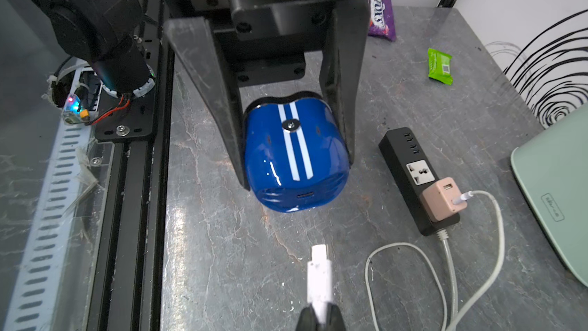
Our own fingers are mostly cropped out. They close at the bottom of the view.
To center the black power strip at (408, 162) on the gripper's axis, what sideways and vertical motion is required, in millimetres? Right by 132mm, down by 43mm.
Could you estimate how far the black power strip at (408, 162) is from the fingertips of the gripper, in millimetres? ~303mm.
